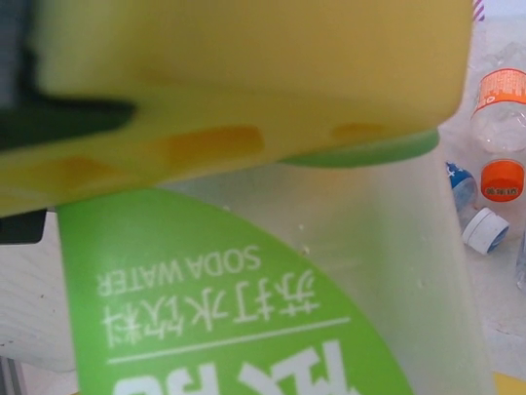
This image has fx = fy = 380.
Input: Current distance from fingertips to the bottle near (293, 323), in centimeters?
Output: ~5.6cm
